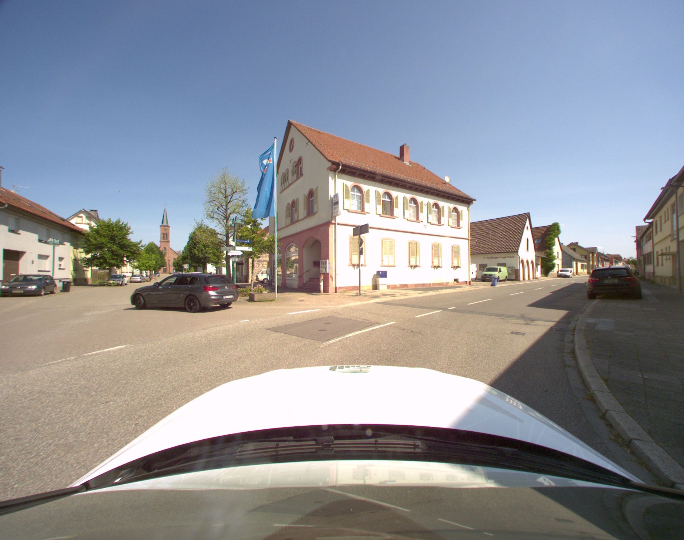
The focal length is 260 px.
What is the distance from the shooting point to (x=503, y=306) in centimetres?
1088

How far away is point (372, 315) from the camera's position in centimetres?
902

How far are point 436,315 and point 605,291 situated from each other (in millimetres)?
10521

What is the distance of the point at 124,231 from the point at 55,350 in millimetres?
37706

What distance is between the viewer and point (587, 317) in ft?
25.0

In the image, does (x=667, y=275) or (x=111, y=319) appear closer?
(x=111, y=319)

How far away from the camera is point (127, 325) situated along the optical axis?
738cm

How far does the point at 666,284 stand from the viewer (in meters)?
20.8

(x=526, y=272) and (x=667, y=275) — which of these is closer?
(x=667, y=275)

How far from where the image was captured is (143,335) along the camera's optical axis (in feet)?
20.5

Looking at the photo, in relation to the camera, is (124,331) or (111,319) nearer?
(124,331)

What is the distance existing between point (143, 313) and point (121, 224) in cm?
3287

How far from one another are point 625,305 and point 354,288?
13.0 metres

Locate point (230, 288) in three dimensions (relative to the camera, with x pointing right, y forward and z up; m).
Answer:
(-4.43, 9.76, -0.76)

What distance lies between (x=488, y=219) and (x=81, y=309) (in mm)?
48677

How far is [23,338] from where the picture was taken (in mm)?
6056

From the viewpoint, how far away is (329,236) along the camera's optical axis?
1678cm

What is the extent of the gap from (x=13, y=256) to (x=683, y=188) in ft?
157

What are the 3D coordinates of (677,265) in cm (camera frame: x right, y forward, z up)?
(1946, 1505, 16)

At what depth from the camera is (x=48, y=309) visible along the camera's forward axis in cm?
1113

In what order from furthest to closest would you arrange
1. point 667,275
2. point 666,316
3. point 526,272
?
point 526,272, point 667,275, point 666,316

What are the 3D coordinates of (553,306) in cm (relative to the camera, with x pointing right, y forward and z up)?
(891, 1105, -161)

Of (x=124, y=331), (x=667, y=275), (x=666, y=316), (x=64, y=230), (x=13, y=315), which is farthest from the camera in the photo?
(x=64, y=230)
